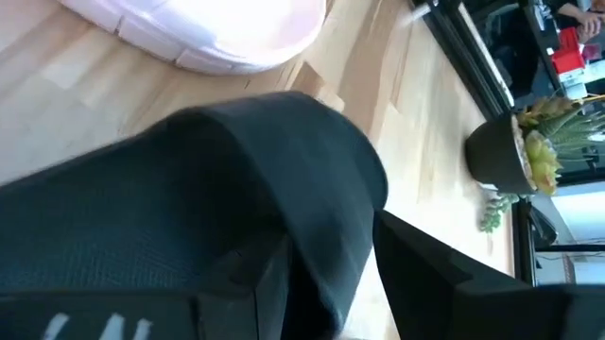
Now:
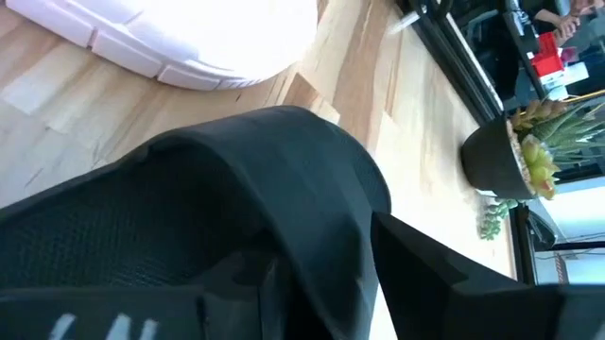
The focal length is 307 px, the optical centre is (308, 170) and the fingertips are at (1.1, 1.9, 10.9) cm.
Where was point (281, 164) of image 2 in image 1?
[286, 145]
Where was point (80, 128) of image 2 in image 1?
[107, 104]
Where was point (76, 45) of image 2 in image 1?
[105, 30]
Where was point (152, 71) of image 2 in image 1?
[172, 55]
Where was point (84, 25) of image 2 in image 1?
[113, 12]
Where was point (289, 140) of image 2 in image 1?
[294, 122]
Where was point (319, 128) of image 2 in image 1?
[321, 113]
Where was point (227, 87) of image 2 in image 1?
[238, 72]
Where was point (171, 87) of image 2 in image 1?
[188, 71]
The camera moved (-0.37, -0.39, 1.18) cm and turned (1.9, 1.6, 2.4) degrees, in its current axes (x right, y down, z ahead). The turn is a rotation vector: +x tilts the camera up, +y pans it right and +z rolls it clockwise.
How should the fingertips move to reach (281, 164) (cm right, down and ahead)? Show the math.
In image 1: (286, 145)
Lens distortion: small
Corrected for the turn = (286, 145) rotated by (-1.9, -1.6, -2.4) degrees = (277, 156)
Shift in y = 156 - 164 = -8 px, too small to triangulate
Depth by eye ≈ 9.0 cm
Right of the camera = (x - centre x) * depth / focal length = (281 - 308) * 9.0 / 307 = -0.8 cm
Down from the camera = (y - centre y) * depth / focal length = (164 - 170) * 9.0 / 307 = -0.2 cm
Offset = (right, down, depth) - fingertips = (-0.8, -0.2, 9.0) - (1.1, 1.9, 10.9) = (-1.9, -2.1, -1.9) cm
Between the fingers? no
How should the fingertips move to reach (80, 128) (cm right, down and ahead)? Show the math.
In image 1: (107, 104)
Lens distortion: small
Corrected for the turn = (107, 104) rotated by (-1.9, -1.6, -2.4) degrees = (93, 122)
Shift in x = 93 - 80 = 13 px
Pixels from centre = 93 - 308 = -215 px
Depth = (focal length * move right - pixels from centre * move ahead) / shift = (307 * (-0.37) - (-215) * 1.18) / 13 = (-113.59 - (-253.7)) / 13 = 140.11 / 13 = 10.8 cm
Right of the camera = (x - centre x) * depth / focal length = (80 - 308) * 10.8 / 307 = -8.0 cm
Down from the camera = (y - centre y) * depth / focal length = (128 - 170) * 10.8 / 307 = -1.5 cm
Offset = (right, down, depth) - fingertips = (-8.0, -1.5, 10.8) - (1.1, 1.9, 10.9) = (-9.1, -3.4, -0.1) cm
Between the fingers? no
